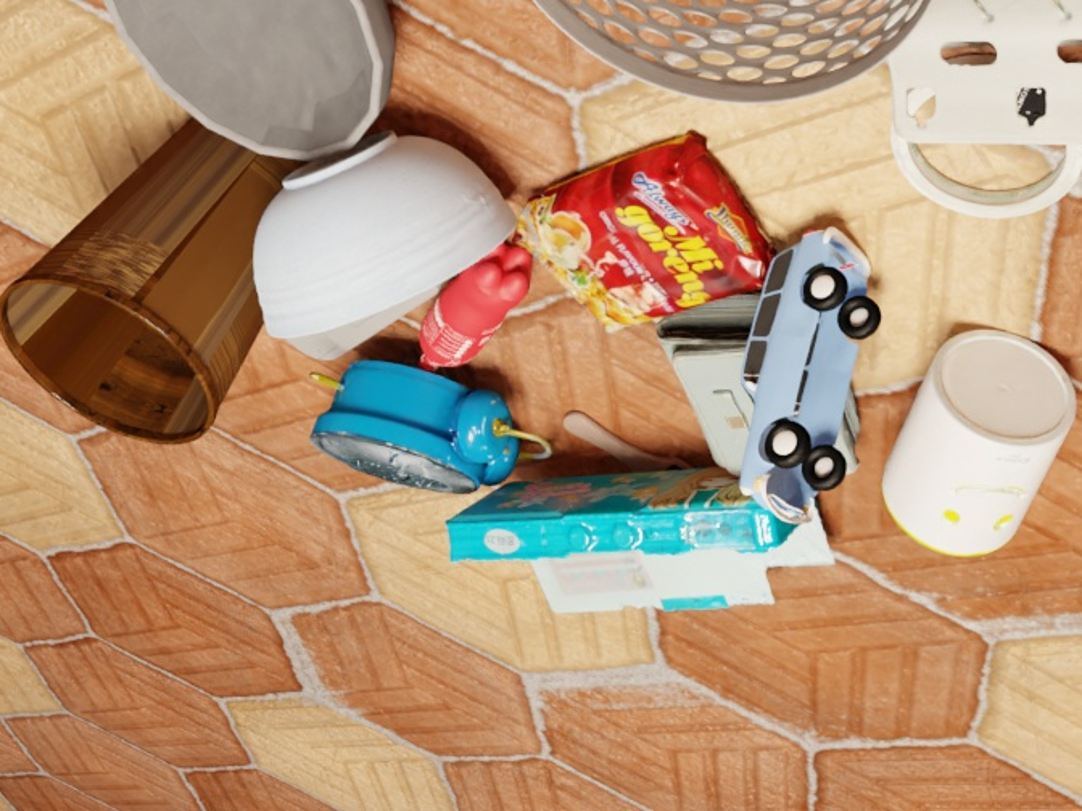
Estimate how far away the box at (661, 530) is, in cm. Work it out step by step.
Edges: (451, 552), (823, 533)
Actual span ≈ 24.7 cm
Span in the image = √((823 - 451)² + (552 - 533)²) = 372 px
Focal length ≈ 1480 px
Distance = focal length · actual span / span in the image = 1480 · 24.7 / 372 = 98.3 cm
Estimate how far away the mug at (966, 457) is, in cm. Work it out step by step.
Edges: (1028, 339), (925, 546)
Actual span ≈ 12.9 cm
Span in the image = √((1028 - 925)² + (546 - 339)²) = 231 px
Distance = focal length · actual span / span in the image = 1480 · 12.9 / 231 = 82.6 cm
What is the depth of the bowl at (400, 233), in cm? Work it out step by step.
Edges: (265, 329), (491, 181)
Actual span ≈ 14.9 cm
Span in the image = √((491 - 265)² + (329 - 181)²) = 270 px
Distance = focal length · actual span / span in the image = 1480 · 14.9 / 270 = 81.7 cm
